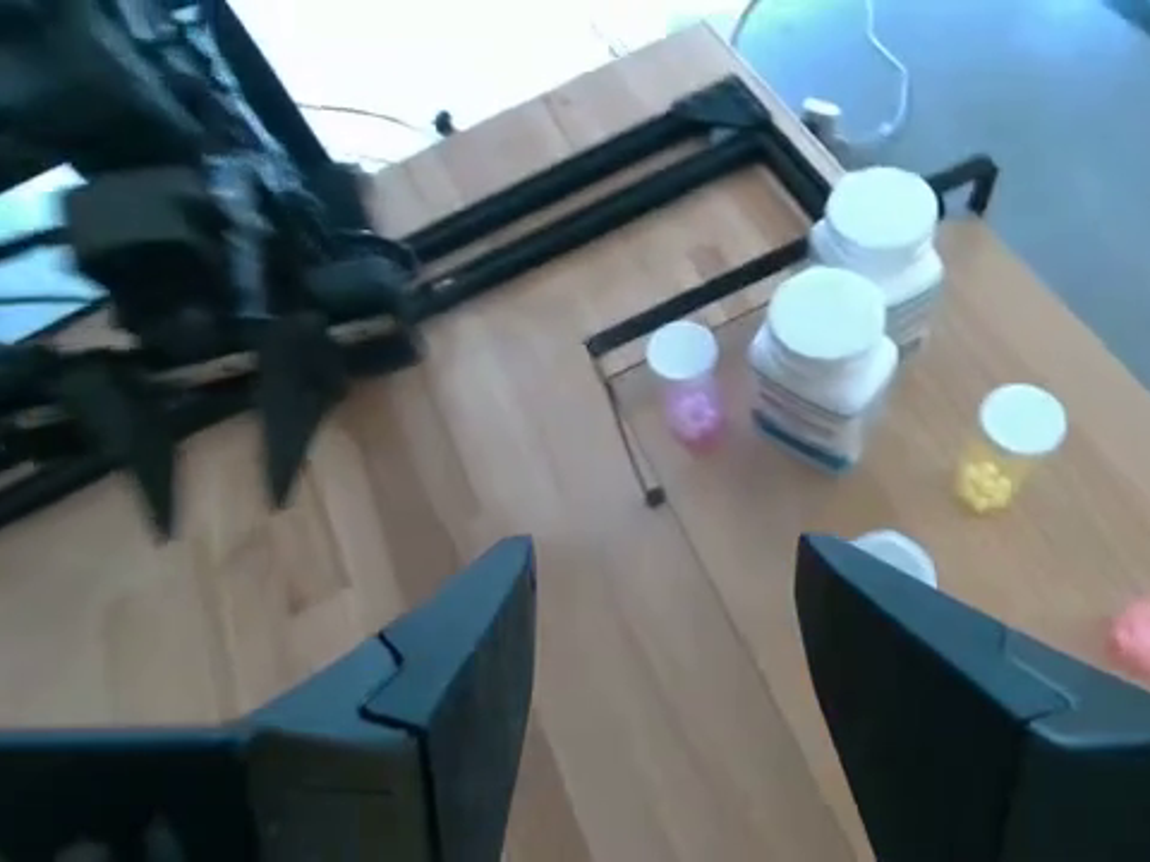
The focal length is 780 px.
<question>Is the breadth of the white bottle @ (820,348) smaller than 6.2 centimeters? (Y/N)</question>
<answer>Y</answer>
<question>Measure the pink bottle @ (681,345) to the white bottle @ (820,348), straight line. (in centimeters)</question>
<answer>8.8 centimeters</answer>
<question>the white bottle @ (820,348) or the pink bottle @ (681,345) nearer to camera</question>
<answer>The white bottle</answer>
